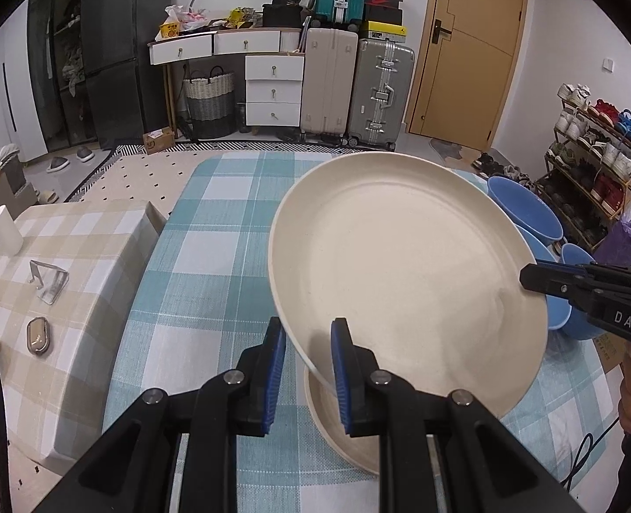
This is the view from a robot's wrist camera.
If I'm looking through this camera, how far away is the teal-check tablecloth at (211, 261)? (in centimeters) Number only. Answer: 38.0
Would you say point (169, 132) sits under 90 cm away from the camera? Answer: Nope.
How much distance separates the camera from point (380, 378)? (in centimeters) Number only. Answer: 7.6
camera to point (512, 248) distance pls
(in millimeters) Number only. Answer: 175
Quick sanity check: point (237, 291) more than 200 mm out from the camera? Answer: Yep.
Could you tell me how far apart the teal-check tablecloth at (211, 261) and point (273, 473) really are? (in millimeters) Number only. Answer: 297
